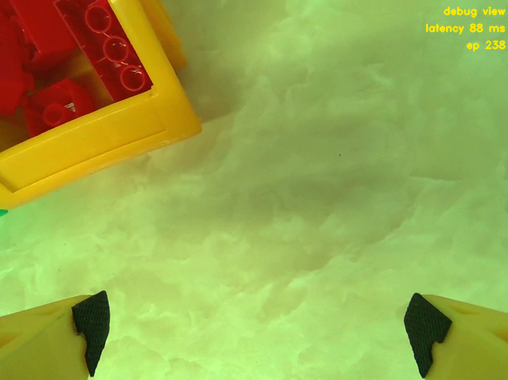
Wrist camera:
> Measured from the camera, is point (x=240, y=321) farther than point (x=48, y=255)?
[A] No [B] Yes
A
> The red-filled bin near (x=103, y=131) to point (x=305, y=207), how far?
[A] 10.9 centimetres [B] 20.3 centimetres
A
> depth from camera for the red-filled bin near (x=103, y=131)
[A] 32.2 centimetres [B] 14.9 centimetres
B
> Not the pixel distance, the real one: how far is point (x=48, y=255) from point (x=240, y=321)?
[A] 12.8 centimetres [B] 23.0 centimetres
A
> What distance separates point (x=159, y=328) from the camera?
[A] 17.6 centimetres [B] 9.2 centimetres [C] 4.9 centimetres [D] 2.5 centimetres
A
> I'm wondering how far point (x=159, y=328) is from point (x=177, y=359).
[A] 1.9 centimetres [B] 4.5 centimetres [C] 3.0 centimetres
A
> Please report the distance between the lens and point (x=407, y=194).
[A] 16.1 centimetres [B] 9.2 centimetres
A
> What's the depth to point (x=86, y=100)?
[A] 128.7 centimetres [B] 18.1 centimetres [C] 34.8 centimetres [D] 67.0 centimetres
B
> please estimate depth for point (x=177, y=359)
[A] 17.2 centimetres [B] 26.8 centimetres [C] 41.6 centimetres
A
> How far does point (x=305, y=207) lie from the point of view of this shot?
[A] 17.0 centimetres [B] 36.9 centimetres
A
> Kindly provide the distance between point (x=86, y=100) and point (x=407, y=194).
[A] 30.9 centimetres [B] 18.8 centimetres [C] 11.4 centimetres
B
